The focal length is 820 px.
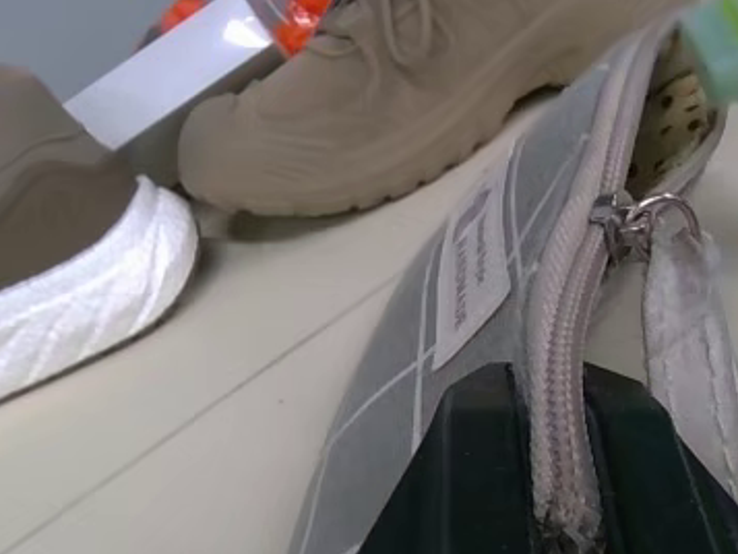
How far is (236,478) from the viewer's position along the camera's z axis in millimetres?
228

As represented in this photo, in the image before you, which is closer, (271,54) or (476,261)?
(476,261)

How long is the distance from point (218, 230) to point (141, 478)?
189 millimetres

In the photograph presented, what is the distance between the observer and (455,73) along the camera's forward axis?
0.355m

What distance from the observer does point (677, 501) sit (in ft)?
0.206

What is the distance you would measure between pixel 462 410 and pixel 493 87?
0.307m

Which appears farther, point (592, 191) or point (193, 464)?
point (193, 464)

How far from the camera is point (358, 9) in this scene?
359 millimetres

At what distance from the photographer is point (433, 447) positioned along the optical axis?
0.237ft

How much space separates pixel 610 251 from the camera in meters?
0.099

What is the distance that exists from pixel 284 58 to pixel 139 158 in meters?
0.079

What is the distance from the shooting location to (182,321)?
336mm

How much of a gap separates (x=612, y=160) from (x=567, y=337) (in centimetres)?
3.8

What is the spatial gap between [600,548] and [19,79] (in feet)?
1.054

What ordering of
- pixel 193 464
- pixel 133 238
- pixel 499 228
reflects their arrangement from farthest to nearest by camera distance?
pixel 133 238 → pixel 193 464 → pixel 499 228

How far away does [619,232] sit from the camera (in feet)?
0.327

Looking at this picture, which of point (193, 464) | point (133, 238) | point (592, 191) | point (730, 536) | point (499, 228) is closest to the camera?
point (730, 536)

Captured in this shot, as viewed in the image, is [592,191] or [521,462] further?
[592,191]

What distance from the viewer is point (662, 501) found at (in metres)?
0.063

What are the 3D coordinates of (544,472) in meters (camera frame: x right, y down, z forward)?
(0.015, 0.017, 0.068)

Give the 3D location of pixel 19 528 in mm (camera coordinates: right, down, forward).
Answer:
(-104, 75, 250)

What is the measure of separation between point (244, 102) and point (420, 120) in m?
0.075

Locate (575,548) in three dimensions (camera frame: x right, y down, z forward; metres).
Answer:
(0.017, 0.022, 0.064)
